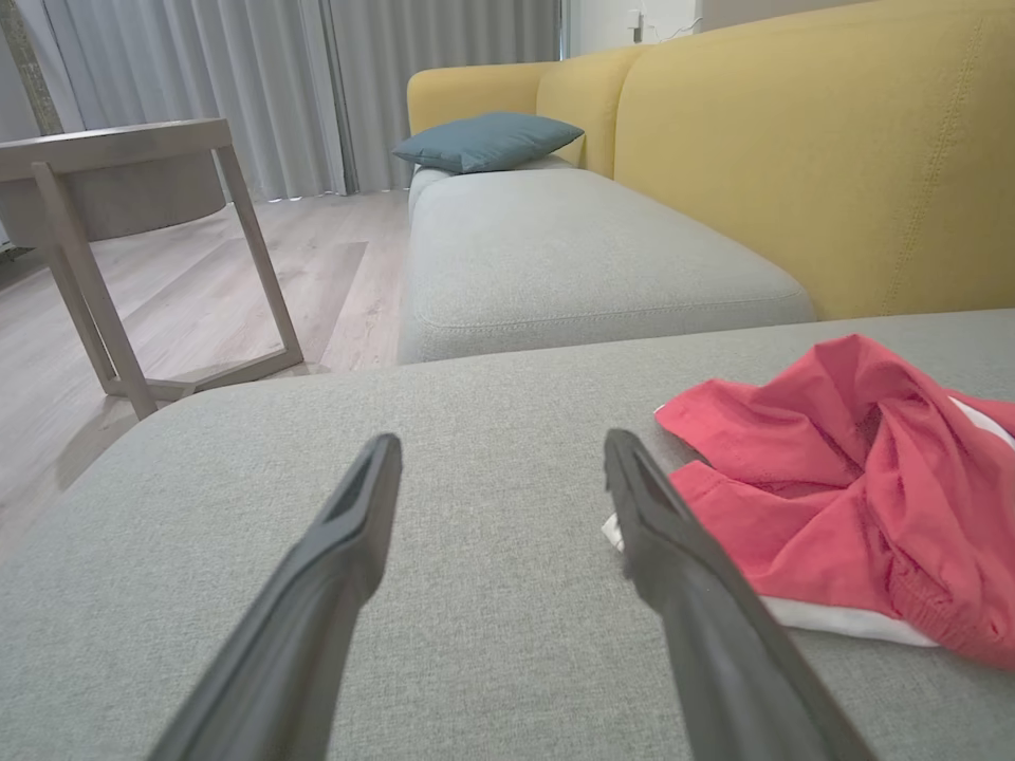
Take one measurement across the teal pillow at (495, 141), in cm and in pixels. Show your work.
Physical span: about 55.1 cm
Edge pixels: (409, 160), (570, 125)
Span in pixels = sqrt((570 - 409)^2 + (160 - 125)^2) = 165 px
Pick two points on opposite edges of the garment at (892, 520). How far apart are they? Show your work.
Physical span: about 11.7 cm
Edge pixels: (845, 633), (948, 390)
Span in pixels = sqrt((948 - 845)^2 + (633 - 390)^2) = 264 px
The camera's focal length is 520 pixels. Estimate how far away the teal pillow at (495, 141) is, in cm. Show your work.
Depth = focal length * physical span / span in pixels = 520 * 55.1 / 165 = 173.6 cm
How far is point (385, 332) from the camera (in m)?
1.47
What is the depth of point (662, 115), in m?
1.20
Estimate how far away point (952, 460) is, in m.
0.21
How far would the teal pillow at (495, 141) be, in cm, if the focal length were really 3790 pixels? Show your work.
Depth = focal length * physical span / span in pixels = 3790 * 55.1 / 165 = 1265.6 cm
